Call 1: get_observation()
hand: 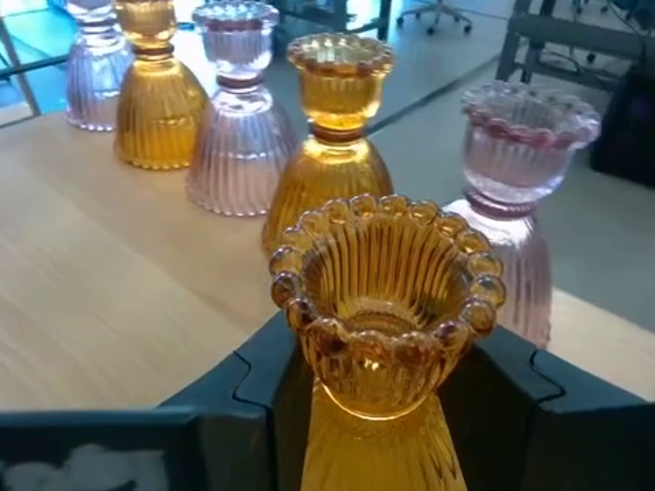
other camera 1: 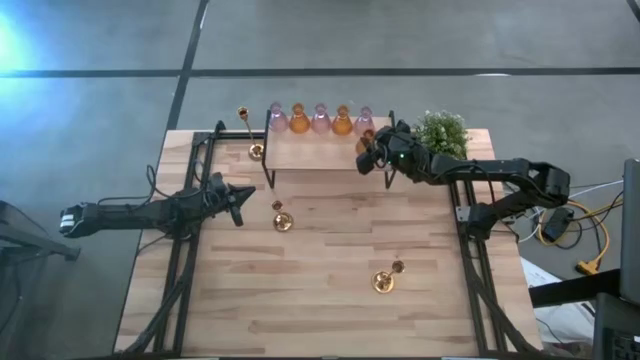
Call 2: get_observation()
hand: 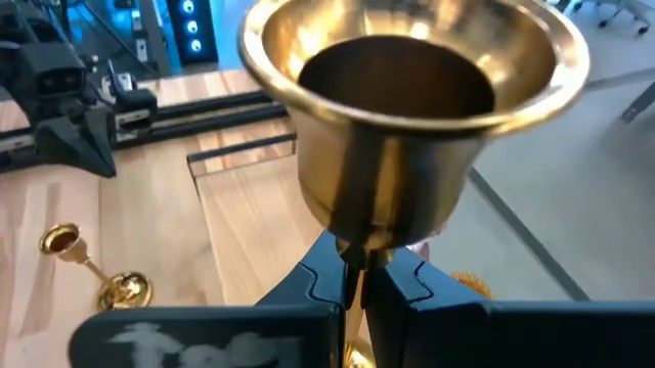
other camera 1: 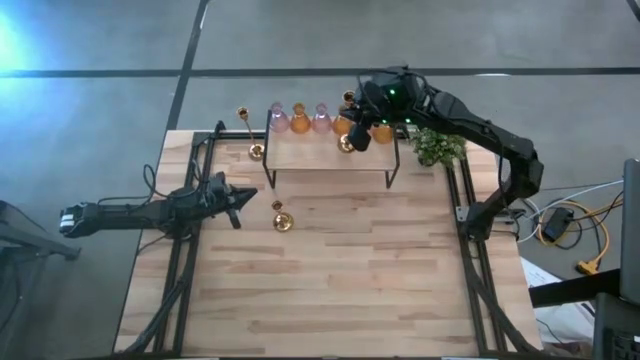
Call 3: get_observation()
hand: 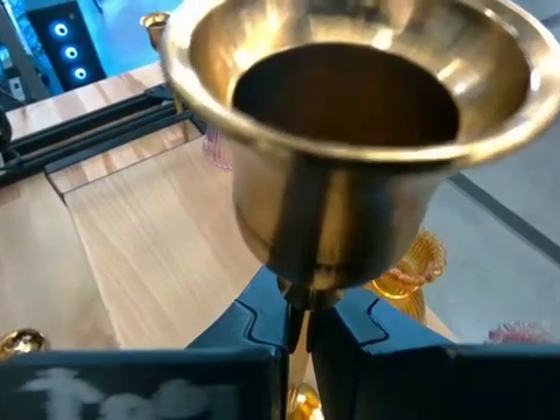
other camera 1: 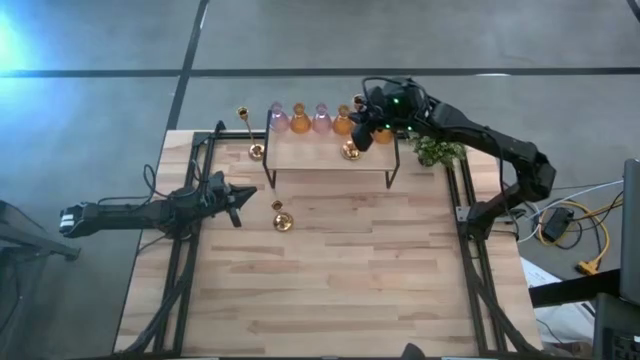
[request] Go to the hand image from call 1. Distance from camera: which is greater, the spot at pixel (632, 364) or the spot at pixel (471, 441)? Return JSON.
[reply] {"answer": "spot at pixel (632, 364)"}
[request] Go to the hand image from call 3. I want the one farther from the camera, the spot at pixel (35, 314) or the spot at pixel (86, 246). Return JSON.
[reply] {"answer": "spot at pixel (35, 314)"}
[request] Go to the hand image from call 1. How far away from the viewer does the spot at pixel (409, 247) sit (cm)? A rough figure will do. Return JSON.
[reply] {"answer_cm": 9}
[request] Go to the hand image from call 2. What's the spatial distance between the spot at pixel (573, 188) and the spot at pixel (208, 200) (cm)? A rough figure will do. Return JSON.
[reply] {"answer_cm": 206}
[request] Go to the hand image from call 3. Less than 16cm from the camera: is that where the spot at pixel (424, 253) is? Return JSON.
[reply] {"answer": false}
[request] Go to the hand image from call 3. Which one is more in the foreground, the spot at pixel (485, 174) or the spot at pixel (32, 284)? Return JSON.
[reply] {"answer": "spot at pixel (32, 284)"}
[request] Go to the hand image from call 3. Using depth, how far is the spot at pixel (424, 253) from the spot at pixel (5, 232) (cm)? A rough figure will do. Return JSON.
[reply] {"answer_cm": 53}
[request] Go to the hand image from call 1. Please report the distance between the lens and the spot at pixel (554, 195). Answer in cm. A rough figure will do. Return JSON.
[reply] {"answer_cm": 201}
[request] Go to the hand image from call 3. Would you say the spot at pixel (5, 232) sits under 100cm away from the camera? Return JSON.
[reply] {"answer": true}
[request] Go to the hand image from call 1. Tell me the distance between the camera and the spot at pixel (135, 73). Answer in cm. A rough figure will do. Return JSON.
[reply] {"answer_cm": 25}
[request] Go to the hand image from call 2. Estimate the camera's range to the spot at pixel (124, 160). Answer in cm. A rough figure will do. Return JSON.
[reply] {"answer_cm": 56}
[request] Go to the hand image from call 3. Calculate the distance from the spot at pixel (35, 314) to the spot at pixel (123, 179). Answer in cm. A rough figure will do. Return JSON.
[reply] {"answer_cm": 21}
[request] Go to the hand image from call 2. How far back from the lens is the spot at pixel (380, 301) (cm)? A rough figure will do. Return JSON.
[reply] {"answer_cm": 8}
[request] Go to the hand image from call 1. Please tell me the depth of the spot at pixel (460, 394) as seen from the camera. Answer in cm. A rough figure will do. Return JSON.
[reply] {"answer_cm": 8}
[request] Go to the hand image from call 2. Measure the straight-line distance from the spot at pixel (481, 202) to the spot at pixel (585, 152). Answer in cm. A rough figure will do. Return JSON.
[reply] {"answer_cm": 91}
